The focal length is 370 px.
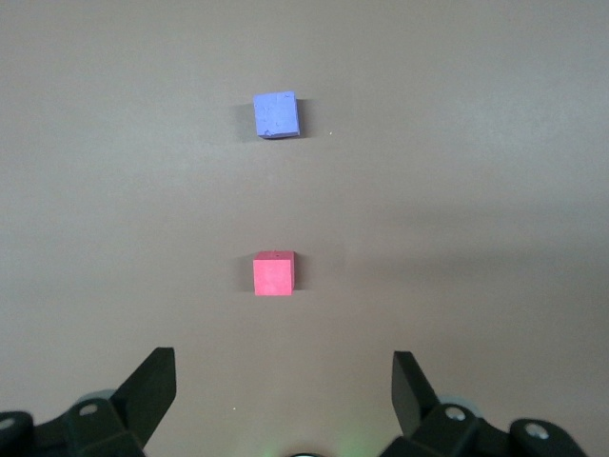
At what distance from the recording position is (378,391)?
0.670 m

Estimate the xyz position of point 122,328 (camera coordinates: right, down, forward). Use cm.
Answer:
(-33.7, 17.5, 66.7)

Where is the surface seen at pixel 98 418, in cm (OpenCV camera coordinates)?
(-5.8, 5.2, 10.1)

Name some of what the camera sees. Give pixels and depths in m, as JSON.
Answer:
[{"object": "pinkish-red cube", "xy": [274, 272], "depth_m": 0.580}, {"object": "purple-blue cube", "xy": [276, 116], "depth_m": 0.539}]

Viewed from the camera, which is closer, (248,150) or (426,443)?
(426,443)

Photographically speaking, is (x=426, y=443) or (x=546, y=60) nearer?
(x=426, y=443)

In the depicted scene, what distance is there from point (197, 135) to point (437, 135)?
1.281ft

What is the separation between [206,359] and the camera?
0.671 metres

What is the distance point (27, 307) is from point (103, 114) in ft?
1.239

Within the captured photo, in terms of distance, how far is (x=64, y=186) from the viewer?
0.626 metres

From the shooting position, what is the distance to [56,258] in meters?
0.648

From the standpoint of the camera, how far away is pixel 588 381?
2.142 ft

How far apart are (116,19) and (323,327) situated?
607 millimetres

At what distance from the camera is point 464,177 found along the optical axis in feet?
1.975

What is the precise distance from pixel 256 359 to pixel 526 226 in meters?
0.521

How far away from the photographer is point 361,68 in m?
0.579

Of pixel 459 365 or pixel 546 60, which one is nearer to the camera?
pixel 546 60

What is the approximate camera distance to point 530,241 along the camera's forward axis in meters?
0.615
